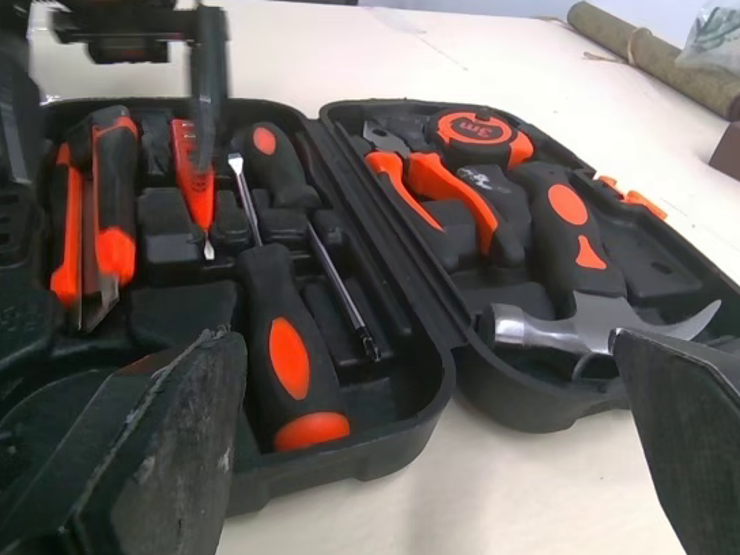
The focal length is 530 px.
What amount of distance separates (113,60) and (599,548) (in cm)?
28.6

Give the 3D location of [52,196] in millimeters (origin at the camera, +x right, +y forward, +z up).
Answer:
(-138, 237, 35)

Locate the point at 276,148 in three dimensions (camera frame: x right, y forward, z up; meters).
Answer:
(-0.049, 0.285, 0.068)

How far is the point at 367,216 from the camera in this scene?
241 millimetres

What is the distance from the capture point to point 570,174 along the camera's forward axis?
311 millimetres

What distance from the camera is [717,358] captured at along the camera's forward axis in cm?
7.1

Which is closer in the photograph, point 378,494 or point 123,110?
point 378,494

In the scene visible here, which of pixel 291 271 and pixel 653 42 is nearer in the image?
pixel 291 271

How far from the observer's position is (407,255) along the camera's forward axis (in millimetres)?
223

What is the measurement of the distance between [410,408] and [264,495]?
0.056m

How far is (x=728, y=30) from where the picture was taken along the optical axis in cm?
54.1

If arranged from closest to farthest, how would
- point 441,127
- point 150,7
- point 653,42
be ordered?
point 150,7 → point 441,127 → point 653,42

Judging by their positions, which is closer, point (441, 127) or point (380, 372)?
point (380, 372)

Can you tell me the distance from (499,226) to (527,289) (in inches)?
1.42

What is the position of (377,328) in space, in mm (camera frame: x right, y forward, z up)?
(3, 200, -19)

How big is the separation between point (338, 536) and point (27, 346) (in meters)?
0.111

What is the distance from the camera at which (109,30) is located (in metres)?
0.243

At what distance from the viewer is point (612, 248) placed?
25.2 centimetres

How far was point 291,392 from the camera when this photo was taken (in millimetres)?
158

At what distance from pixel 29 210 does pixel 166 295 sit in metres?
0.073

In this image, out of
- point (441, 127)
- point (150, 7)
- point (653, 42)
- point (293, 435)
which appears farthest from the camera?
point (653, 42)

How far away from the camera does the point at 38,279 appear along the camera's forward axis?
192 millimetres

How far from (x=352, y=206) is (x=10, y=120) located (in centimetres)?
13.9
